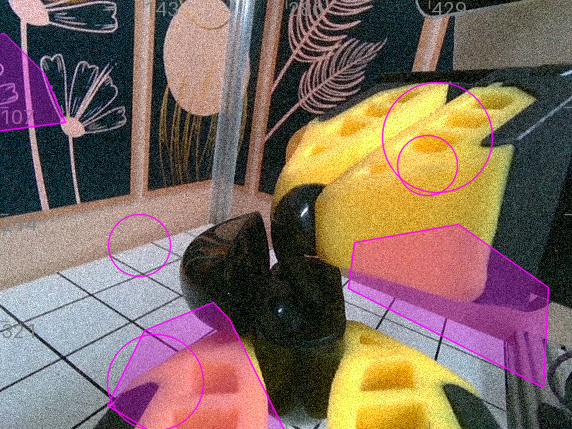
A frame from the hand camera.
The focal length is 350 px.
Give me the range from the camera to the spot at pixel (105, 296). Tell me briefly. It's about 56.6 centimetres away.
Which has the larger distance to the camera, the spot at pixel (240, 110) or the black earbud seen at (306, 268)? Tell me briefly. That would be the spot at pixel (240, 110).
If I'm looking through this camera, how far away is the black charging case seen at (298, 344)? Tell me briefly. About 6.9 centimetres from the camera.
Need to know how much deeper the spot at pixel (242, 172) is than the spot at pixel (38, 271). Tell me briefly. 33.3 centimetres, approximately.
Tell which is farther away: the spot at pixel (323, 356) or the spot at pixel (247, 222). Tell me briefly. The spot at pixel (247, 222), it's more distant.
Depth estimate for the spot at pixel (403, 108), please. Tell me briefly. Looks like 9.7 centimetres.
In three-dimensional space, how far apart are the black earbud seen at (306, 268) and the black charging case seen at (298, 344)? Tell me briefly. ~1.9 centimetres
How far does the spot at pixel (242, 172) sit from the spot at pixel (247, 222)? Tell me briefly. ~84.7 centimetres
